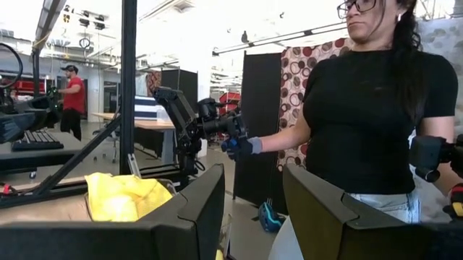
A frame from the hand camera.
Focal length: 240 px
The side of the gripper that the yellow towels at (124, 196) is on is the left.
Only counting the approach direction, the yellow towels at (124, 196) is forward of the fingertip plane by twenty-three centimetres.
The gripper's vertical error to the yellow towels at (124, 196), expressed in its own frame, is eighteen centimetres down.
